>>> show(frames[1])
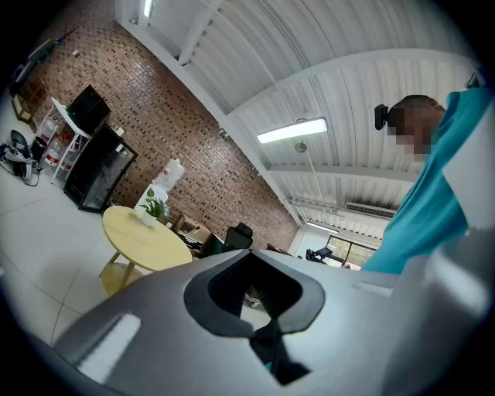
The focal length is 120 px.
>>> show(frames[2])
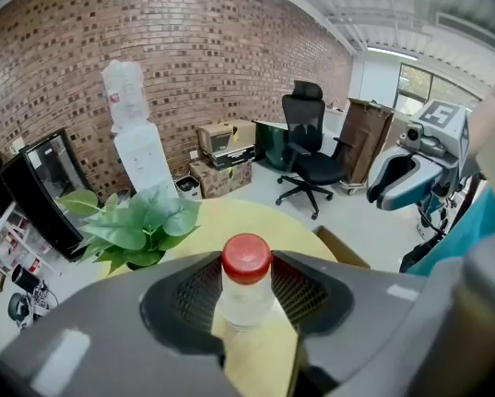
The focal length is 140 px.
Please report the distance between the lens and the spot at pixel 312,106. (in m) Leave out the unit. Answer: 1.17
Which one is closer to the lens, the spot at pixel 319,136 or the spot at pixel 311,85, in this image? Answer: spot at pixel 311,85
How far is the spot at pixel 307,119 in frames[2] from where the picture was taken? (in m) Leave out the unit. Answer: 1.23
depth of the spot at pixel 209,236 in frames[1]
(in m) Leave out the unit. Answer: 2.44
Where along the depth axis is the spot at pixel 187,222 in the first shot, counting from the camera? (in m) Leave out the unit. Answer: 2.11
